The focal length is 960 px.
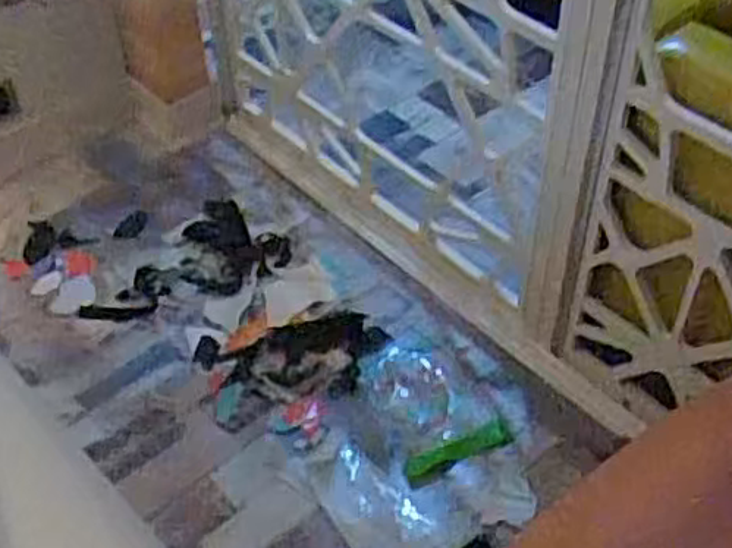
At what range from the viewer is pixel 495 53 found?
136.4 cm

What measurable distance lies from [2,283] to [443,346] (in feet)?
2.800

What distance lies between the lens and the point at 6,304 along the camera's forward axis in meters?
1.777

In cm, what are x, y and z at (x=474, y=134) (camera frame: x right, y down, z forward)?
(24.9, -32.1, 219.4)

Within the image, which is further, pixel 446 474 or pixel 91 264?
pixel 91 264

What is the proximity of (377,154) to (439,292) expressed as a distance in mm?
309

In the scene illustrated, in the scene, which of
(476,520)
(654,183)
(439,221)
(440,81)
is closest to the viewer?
(654,183)

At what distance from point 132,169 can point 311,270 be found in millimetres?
520

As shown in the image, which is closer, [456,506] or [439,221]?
[456,506]

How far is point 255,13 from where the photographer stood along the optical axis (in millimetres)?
2113

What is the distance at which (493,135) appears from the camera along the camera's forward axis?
2.175 metres

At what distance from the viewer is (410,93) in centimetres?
222.6

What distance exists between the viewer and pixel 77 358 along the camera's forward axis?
1689 millimetres

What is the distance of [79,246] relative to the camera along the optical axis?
6.360 ft

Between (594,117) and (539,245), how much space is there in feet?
1.192

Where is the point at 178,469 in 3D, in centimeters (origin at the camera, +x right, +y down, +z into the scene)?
(-30.2, 31.5, 154.0)

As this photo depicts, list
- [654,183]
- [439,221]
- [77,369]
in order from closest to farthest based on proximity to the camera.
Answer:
[654,183] → [77,369] → [439,221]

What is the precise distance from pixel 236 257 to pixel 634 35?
2.955ft

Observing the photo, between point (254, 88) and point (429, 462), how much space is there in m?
0.973

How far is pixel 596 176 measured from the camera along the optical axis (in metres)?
1.405

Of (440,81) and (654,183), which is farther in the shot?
(440,81)

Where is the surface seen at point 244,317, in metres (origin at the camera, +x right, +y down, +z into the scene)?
(-0.226, 0.080, 1.777)

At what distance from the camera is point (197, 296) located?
181.1 cm
